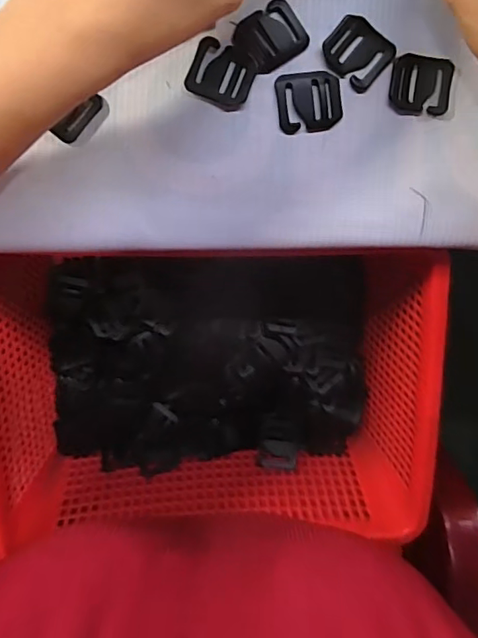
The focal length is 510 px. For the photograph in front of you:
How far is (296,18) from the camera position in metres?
0.243

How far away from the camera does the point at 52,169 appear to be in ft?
0.855

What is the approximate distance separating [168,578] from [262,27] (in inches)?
10.06

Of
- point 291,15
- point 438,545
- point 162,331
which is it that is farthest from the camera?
point 438,545

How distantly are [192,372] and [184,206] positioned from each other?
0.187m

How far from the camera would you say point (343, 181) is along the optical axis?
27.2 centimetres

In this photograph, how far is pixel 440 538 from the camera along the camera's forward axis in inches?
19.64

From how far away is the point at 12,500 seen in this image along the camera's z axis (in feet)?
1.324

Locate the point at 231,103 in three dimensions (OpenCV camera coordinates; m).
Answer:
(-0.004, -0.117, 0.255)

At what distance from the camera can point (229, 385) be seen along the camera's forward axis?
0.437m

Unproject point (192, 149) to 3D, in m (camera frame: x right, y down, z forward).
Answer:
(-0.025, -0.093, 0.264)

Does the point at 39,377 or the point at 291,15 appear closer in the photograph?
the point at 291,15

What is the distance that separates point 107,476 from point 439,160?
13.33 inches

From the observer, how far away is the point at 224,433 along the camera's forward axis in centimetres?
45.5

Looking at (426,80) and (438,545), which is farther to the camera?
(438,545)

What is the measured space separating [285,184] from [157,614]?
0.192 metres

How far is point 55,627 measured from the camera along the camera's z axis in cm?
21.7

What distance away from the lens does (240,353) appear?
1.395ft

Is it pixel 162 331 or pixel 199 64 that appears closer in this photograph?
pixel 199 64

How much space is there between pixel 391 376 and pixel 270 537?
18.4 cm

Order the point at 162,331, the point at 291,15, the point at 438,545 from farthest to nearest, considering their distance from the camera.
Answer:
the point at 438,545 > the point at 162,331 > the point at 291,15

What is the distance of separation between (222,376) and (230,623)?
0.215 m

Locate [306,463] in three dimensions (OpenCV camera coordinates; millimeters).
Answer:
(53, 103, 459)
